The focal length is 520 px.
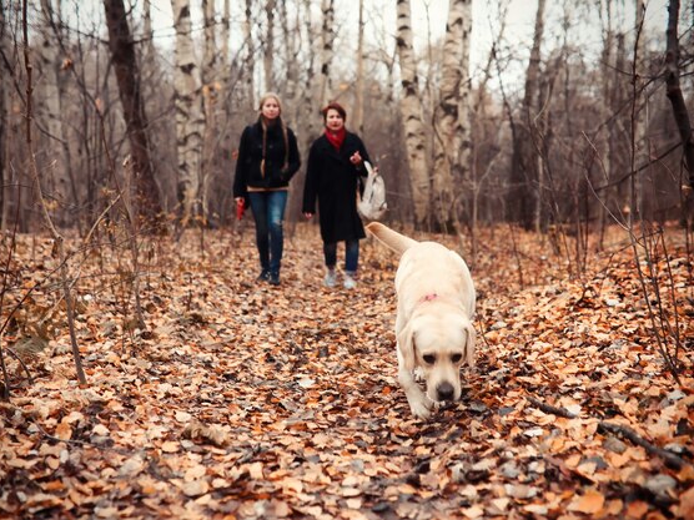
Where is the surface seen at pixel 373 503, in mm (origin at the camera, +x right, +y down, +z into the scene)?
(129, 1180, 2515)

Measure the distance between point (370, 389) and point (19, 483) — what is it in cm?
241

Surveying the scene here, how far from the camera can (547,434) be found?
2.82 m

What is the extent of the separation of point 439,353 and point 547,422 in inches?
27.6

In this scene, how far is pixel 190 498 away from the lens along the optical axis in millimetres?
2454

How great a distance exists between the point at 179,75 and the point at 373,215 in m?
5.60

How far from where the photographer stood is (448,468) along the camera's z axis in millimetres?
2704

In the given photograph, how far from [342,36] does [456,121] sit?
881 cm

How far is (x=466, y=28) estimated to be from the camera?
36.5 ft

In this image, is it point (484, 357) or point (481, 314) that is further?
point (481, 314)

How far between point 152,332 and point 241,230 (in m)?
5.70

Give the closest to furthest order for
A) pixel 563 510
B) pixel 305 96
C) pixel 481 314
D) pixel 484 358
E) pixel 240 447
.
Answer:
1. pixel 563 510
2. pixel 240 447
3. pixel 484 358
4. pixel 481 314
5. pixel 305 96

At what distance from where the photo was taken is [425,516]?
92.8 inches

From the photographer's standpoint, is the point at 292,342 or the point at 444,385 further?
the point at 292,342

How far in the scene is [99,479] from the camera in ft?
8.13

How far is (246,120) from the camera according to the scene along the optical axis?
17.6m

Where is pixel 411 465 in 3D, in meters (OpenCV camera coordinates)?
(0.35, 1.13, 2.86)

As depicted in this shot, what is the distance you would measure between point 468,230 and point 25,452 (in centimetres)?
845

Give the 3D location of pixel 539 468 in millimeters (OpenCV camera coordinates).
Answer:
(932, 1009, 2537)

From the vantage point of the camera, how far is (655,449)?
2.39m

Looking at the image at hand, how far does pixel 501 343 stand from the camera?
470cm

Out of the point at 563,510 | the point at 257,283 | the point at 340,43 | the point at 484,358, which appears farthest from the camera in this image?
the point at 340,43

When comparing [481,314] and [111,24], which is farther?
[111,24]
